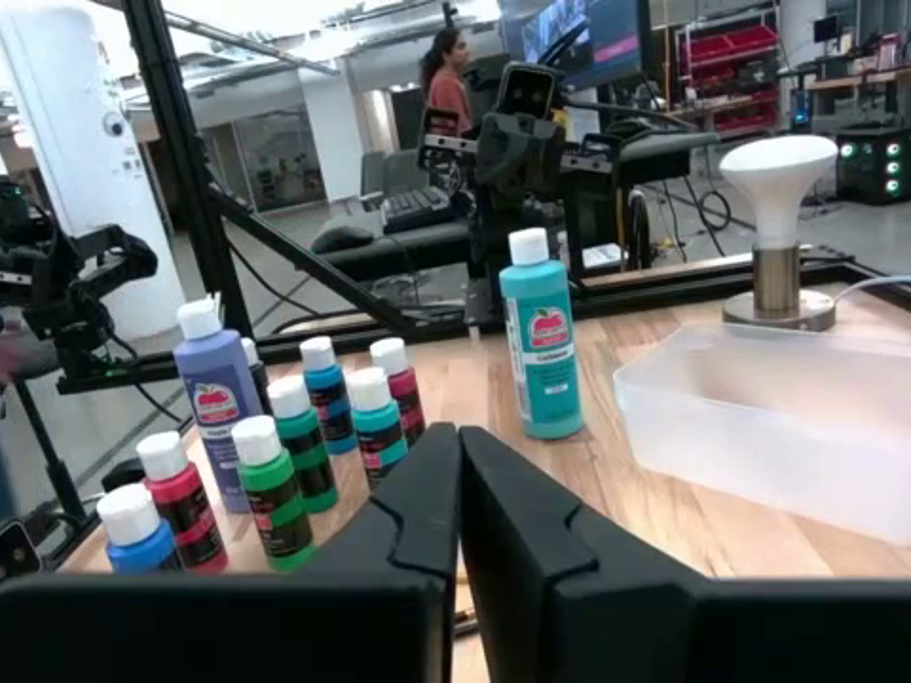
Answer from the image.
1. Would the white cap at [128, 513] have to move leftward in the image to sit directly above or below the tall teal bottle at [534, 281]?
No.
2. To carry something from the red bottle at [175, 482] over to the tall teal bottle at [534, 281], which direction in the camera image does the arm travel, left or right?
Right.
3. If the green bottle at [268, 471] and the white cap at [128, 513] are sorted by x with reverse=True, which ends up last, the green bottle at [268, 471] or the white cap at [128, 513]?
The white cap.
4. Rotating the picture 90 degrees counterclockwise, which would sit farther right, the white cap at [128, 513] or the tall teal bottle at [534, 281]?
The white cap.
